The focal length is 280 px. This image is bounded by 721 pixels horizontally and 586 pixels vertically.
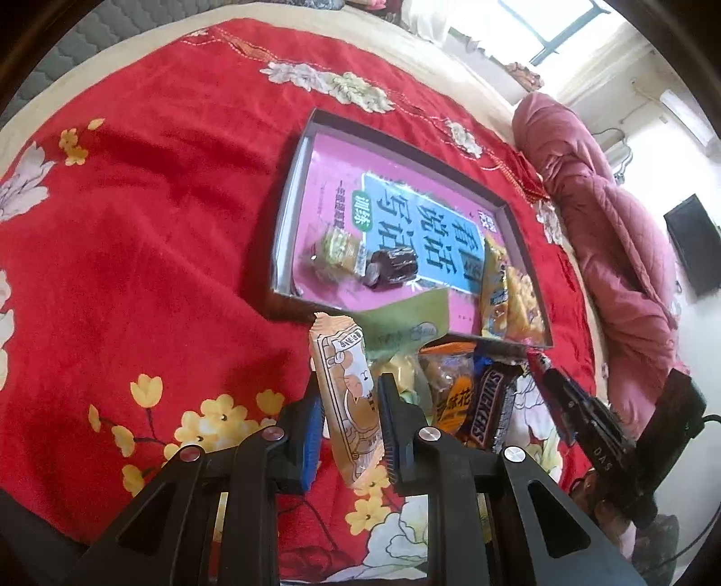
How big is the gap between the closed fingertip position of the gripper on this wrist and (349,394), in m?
0.03

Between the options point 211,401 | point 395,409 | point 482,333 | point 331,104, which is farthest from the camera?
point 331,104

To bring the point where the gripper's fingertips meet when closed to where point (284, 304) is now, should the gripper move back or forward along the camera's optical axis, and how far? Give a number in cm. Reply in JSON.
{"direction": "forward", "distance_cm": 2.0}

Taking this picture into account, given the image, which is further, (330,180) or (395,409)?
(330,180)

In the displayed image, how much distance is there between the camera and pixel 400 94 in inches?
15.11

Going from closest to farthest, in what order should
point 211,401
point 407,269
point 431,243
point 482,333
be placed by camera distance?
point 211,401 → point 407,269 → point 482,333 → point 431,243

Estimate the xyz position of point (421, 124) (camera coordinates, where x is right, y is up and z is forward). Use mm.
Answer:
(105, 291, 361)

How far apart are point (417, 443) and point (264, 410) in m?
0.10

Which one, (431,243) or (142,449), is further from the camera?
(431,243)

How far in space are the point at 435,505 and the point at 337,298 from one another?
0.500 ft

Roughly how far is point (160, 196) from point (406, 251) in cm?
19.6

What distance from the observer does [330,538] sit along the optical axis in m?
0.12

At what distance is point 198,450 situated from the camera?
0.07m

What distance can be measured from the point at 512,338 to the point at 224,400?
263 millimetres

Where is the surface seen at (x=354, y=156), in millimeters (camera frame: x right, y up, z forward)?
(0, 164, 267)

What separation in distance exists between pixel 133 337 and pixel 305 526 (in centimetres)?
13.9

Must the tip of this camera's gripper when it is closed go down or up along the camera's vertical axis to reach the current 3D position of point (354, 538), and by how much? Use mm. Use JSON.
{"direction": "down", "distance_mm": 103}

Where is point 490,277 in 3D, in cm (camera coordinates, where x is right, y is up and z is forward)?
(13.5, 3.1, 25.3)

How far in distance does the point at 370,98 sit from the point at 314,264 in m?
0.34

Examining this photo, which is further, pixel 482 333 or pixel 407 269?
pixel 482 333

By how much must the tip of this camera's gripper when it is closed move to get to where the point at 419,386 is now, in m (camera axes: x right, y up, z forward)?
(0.040, -0.013, 0.033)

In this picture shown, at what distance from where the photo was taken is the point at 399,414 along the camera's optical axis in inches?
3.52

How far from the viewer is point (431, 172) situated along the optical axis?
310 millimetres

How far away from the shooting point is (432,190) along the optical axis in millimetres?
307

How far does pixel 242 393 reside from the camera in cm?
13.7

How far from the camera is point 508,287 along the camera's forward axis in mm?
263

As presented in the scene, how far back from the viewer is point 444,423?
0.547 ft
